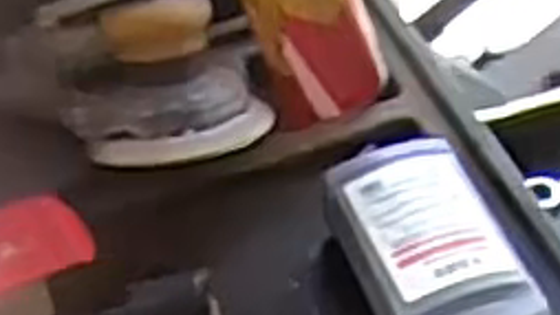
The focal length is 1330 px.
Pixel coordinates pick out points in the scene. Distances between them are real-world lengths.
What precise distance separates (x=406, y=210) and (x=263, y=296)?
0.092 metres

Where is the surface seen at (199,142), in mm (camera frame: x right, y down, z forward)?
(-43, -8, 716)

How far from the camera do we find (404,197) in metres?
0.694

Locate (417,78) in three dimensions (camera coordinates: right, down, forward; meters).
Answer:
(0.082, -0.047, 0.792)

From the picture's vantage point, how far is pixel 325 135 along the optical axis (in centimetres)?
74.5

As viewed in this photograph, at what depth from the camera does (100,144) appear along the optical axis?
0.712m

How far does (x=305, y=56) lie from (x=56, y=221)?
0.587 ft

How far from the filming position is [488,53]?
173.9cm

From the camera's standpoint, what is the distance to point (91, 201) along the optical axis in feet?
2.352

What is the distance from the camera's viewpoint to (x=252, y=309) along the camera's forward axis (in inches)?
27.99

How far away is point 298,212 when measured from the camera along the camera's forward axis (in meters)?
0.738

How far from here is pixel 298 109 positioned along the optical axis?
2.556ft

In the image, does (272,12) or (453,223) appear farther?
(272,12)

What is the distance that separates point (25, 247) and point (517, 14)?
116.6 cm

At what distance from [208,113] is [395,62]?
0.135 meters

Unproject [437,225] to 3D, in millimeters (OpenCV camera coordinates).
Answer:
(82, 35, 686)

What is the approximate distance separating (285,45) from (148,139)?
0.344 feet

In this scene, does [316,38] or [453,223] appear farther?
[316,38]

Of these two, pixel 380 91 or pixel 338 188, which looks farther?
pixel 380 91

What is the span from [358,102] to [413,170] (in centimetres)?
9.0

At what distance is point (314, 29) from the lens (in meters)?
0.758
